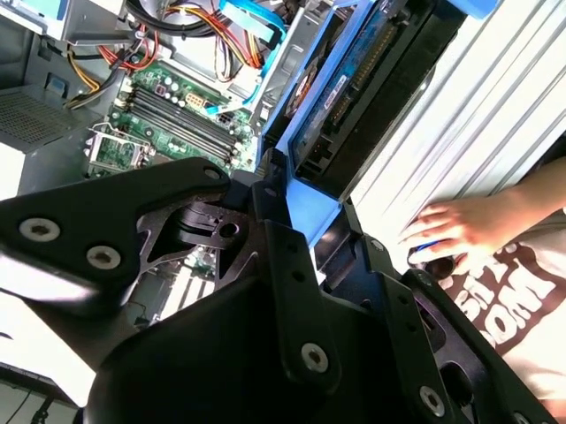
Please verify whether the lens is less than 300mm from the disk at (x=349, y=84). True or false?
True
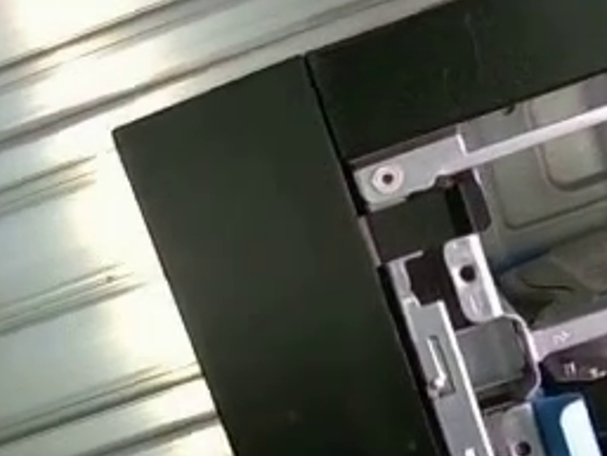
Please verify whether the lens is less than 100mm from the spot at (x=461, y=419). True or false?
False
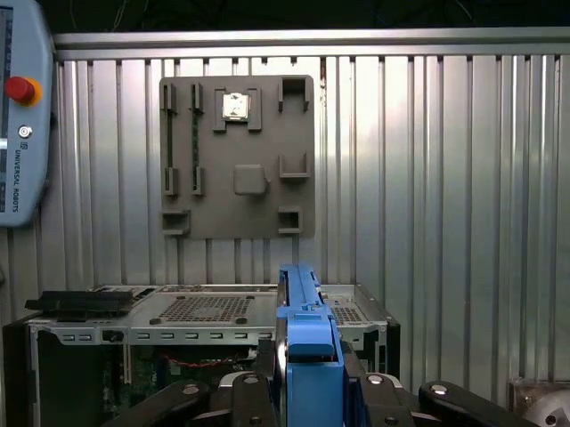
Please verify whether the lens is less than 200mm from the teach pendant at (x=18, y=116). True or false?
False
